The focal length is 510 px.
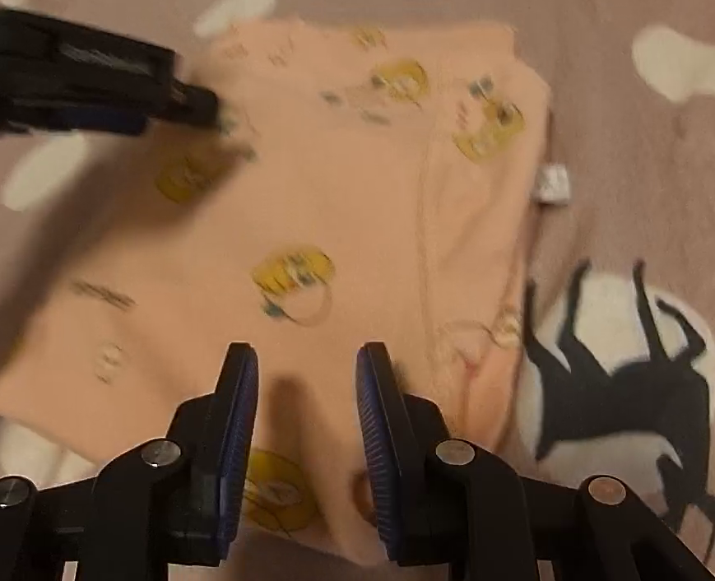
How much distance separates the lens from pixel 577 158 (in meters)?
0.189

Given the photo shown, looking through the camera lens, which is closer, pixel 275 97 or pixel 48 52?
pixel 48 52

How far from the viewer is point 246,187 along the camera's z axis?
0.186 m

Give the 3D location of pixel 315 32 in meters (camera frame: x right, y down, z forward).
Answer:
(-0.020, -0.132, 0.236)

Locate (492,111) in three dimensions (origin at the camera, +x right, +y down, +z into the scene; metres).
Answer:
(0.052, -0.066, 0.179)

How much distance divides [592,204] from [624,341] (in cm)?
5.8

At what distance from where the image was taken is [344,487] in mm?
121

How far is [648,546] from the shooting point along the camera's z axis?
5.8 centimetres

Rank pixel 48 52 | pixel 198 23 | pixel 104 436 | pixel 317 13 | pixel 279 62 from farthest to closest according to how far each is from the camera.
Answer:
1. pixel 198 23
2. pixel 317 13
3. pixel 279 62
4. pixel 104 436
5. pixel 48 52

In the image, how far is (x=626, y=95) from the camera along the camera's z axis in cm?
20.5

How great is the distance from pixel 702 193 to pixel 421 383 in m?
0.139

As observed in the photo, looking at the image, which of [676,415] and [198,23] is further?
[198,23]

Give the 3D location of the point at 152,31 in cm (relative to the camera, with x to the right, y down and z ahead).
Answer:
(-17.0, -21.4, 36.0)

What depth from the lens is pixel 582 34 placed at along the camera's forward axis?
0.788ft

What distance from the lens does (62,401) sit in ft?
0.466

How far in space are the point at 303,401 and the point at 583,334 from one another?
0.086 meters

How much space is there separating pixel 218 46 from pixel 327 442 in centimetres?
22.4

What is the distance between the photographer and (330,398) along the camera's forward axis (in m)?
0.133

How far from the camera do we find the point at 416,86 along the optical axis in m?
0.201

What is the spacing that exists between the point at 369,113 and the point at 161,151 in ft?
0.322

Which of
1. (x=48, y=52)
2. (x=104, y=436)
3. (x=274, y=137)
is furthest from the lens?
(x=274, y=137)

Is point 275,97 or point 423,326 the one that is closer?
point 423,326

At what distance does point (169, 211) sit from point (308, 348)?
0.088 meters
